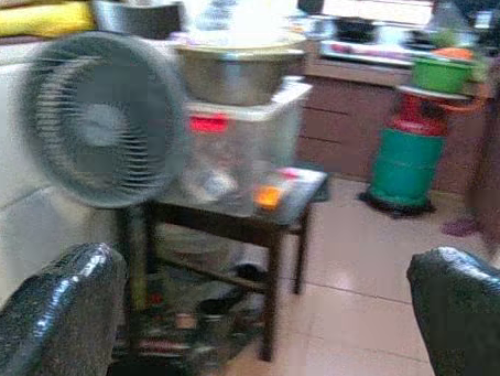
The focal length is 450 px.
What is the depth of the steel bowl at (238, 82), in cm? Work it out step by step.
Actual span ≈ 10.8 cm
Edge pixels: (238, 105), (240, 50)
Span in the image = √((240 - 238)² + (105 - 50)²) = 55 px
Depth = focal length × actual span / span in the image = 450 × 10.8 / 55 = 88.4 cm
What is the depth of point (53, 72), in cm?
62.7
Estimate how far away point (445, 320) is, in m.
0.087
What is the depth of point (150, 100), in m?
0.633
